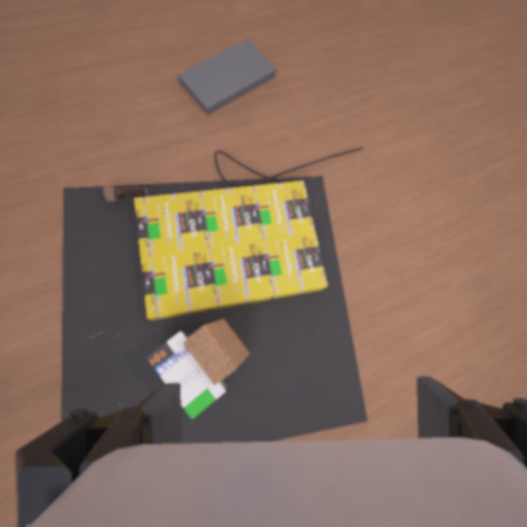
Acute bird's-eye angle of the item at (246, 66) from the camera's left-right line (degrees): 40
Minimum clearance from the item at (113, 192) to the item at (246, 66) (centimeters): 15.1
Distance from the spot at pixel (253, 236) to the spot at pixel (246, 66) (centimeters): 28.5
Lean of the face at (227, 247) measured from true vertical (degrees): 90
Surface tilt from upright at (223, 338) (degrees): 16
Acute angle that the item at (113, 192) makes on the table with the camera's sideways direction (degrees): 6
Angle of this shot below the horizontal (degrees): 74
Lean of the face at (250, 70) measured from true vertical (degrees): 90
